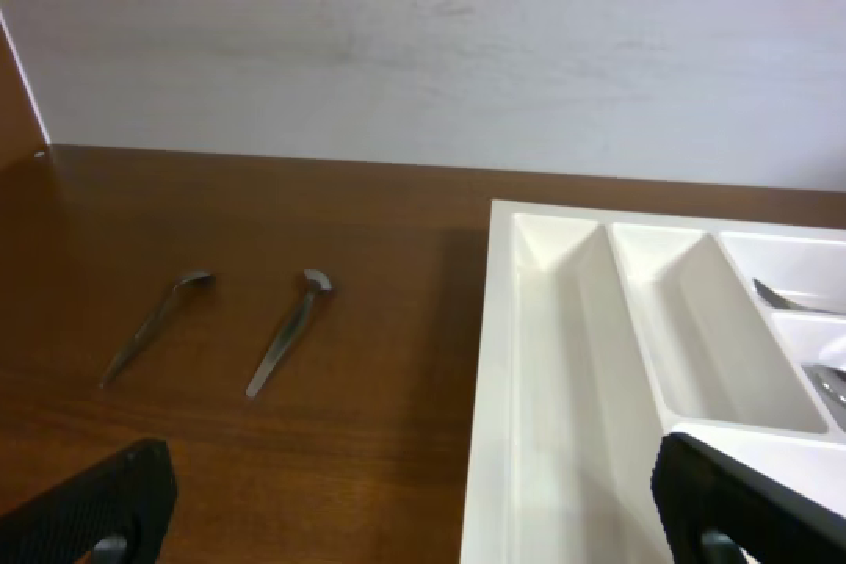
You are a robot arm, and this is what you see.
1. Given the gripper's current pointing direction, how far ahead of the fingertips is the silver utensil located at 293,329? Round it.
~25 cm
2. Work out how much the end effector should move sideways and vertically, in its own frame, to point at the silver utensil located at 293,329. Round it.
9 cm to the left; 12 cm down
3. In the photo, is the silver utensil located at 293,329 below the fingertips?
no
